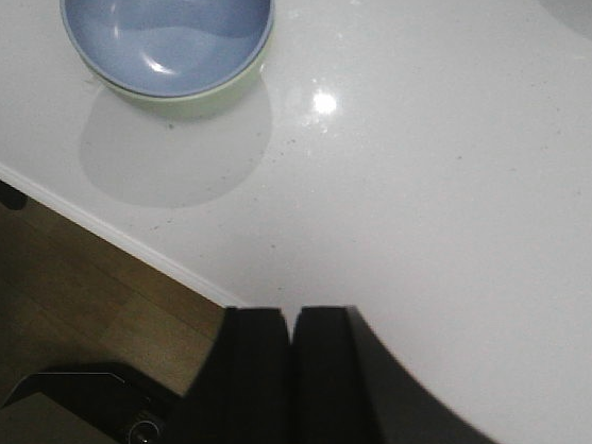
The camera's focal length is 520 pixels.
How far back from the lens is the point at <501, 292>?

0.339 metres

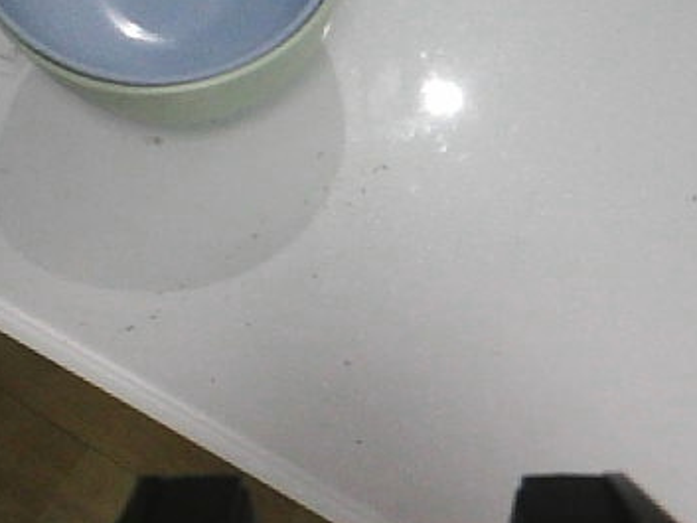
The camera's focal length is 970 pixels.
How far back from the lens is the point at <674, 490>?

0.325 metres

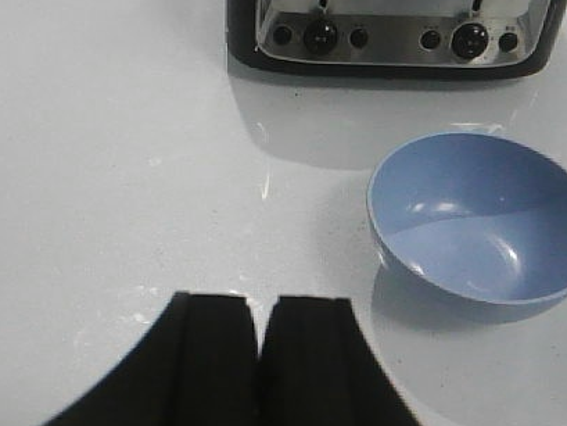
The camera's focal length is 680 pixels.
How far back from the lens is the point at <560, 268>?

0.405 metres

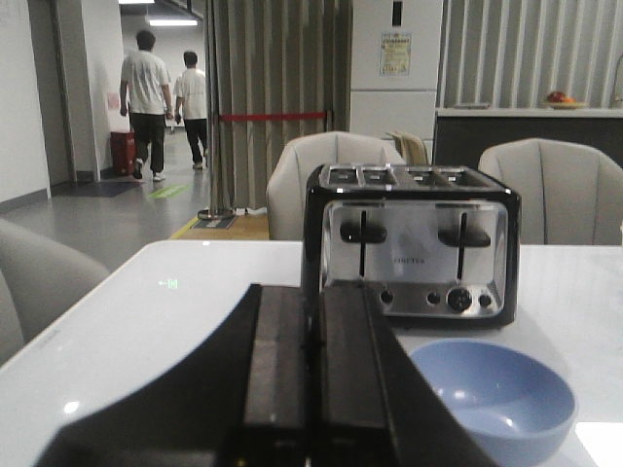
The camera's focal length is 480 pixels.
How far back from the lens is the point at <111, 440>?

0.061 metres

